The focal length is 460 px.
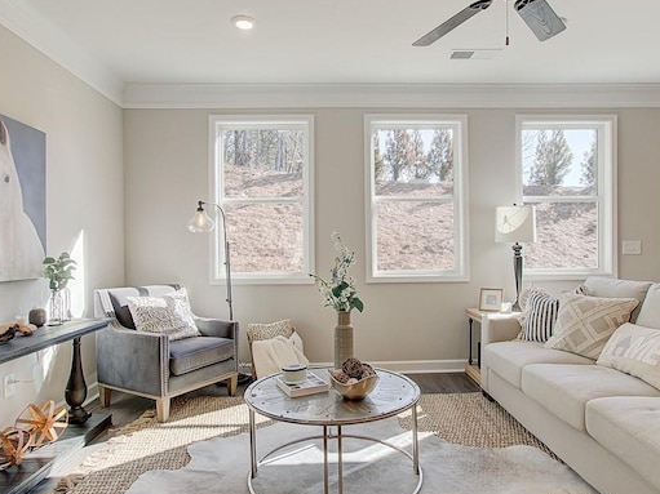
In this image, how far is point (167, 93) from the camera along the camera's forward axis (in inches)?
166

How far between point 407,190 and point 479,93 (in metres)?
1.10

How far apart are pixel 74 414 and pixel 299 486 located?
160 centimetres

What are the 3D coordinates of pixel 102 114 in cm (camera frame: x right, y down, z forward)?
(-188, -110, 388)

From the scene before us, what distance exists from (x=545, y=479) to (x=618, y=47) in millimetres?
3102

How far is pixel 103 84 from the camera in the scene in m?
3.85

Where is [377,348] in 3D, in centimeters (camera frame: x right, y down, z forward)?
(45, 95, 425)

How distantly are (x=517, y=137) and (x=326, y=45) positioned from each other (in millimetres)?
2055

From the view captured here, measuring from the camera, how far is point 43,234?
119 inches

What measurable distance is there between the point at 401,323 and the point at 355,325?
1.38 feet

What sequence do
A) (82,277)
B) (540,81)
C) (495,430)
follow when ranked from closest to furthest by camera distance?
(495,430) < (82,277) < (540,81)

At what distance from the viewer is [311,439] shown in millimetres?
2720

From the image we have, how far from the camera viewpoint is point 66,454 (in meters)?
2.50

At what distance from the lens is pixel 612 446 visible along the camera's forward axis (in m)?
1.86

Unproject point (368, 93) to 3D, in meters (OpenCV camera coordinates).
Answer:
(0.36, -1.41, 4.24)

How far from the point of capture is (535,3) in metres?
2.02

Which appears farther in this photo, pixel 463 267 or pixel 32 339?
pixel 463 267

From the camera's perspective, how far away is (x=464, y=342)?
427 centimetres

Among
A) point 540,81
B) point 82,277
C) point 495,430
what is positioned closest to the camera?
point 495,430

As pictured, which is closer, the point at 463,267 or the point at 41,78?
the point at 41,78

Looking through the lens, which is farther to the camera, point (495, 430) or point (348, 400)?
point (495, 430)

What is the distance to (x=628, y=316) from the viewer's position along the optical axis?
8.94ft

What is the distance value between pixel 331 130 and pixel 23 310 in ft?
9.10
